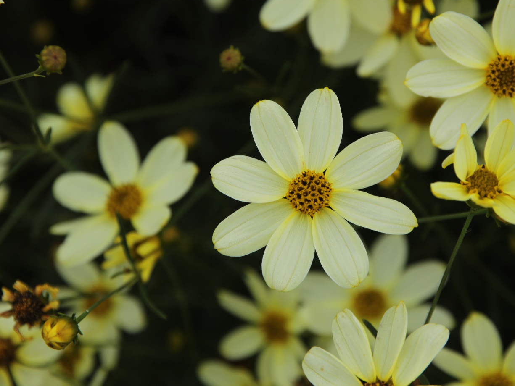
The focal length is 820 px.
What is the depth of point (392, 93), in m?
0.23
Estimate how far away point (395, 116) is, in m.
0.24
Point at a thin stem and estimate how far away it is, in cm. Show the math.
Pixel: (449, 265)
Opposite edges: (425, 323), (472, 209)
Span in pixels = √((472 - 425)² + (323 - 209)²) = 123 px
Real span ≈ 2.6 cm
Depth = focal length · real span / span in pixels = 820 · 2.6 / 123 = 17.3 cm
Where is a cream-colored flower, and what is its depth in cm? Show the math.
Pixel: (309, 193)
Opposite edges: (264, 279), (339, 103)
Span in pixels = √((339 - 264)² + (279 - 103)²) = 191 px
Real span ≈ 4.4 cm
Depth = focal length · real span / span in pixels = 820 · 4.4 / 191 = 18.9 cm
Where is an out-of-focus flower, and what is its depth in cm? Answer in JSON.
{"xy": [508, 73], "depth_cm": 19.6}
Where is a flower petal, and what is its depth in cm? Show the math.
Pixel: (373, 211)
Opposite edges: (331, 198), (417, 225)
Span in pixels = √((417 - 331)² + (225 - 198)²) = 90 px
Real span ≈ 2.0 cm
Depth = focal length · real span / span in pixels = 820 · 2.0 / 90 = 18.2 cm
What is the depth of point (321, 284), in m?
0.23
